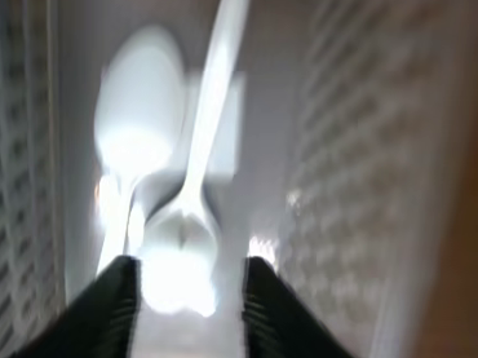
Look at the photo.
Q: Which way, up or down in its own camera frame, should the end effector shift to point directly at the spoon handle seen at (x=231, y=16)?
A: up
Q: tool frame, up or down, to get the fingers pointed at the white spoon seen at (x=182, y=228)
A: down
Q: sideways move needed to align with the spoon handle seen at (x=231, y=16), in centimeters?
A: right: 1.7
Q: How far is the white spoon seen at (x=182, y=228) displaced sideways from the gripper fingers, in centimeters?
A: left: 0.3
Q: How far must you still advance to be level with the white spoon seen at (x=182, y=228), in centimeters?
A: 8.5
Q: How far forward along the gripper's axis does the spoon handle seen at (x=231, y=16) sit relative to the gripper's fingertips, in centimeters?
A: 10.2
